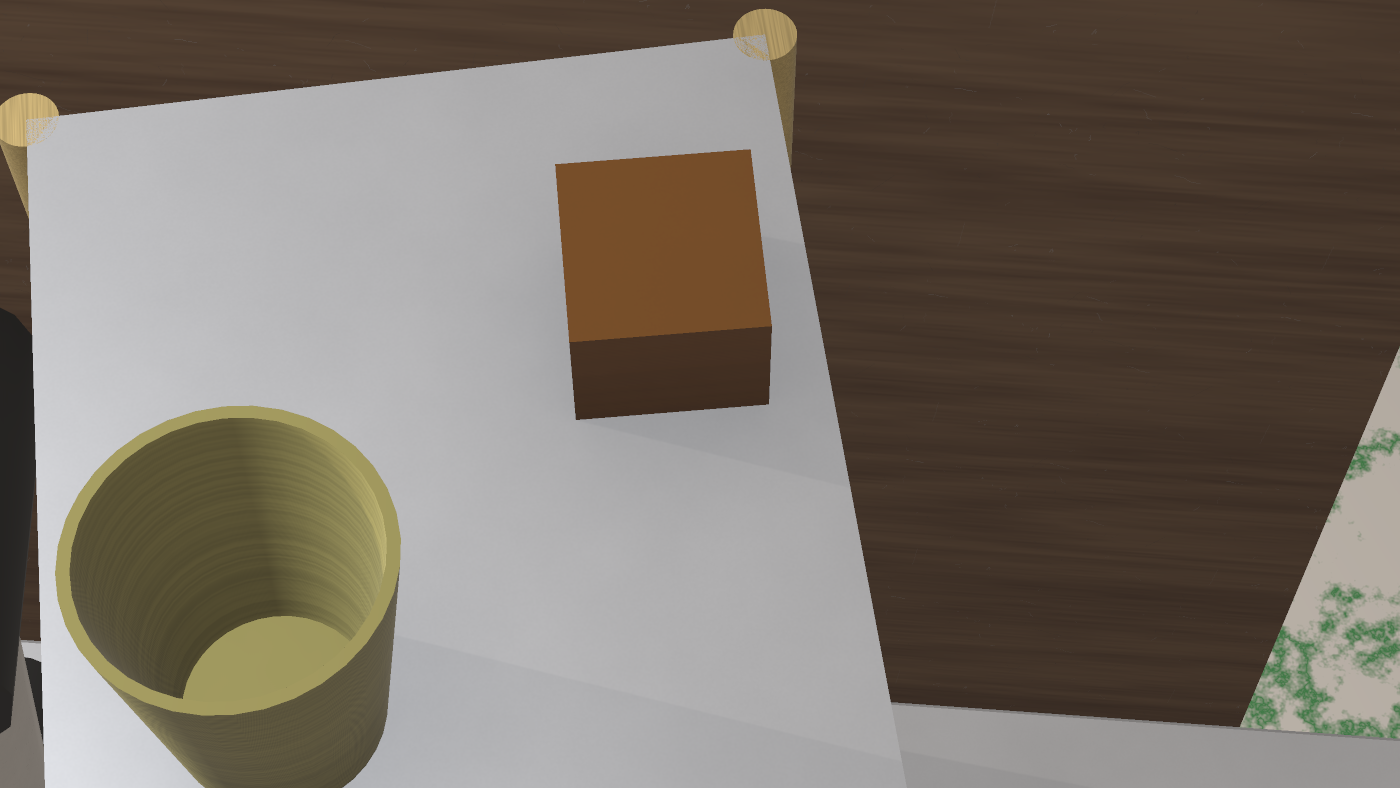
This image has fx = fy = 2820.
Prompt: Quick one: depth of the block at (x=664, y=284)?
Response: 67.9 cm

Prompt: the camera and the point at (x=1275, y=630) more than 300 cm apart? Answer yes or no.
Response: no

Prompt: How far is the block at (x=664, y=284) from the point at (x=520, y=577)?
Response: 7.9 cm

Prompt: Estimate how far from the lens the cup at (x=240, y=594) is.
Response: 66.3 cm

